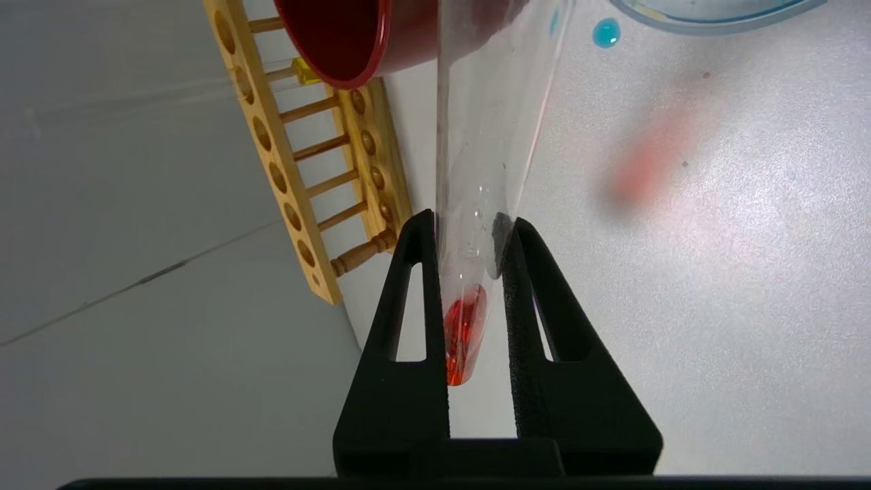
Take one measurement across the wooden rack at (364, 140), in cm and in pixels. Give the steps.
Physical size ~ 9.4 cm
Edge pixels: (259, 155), (389, 107)
Size in the image = sqrt((389 - 259)**2 + (155 - 107)**2) = 139 px
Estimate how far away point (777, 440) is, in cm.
19.4
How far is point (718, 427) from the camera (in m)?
0.22
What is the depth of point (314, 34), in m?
0.18
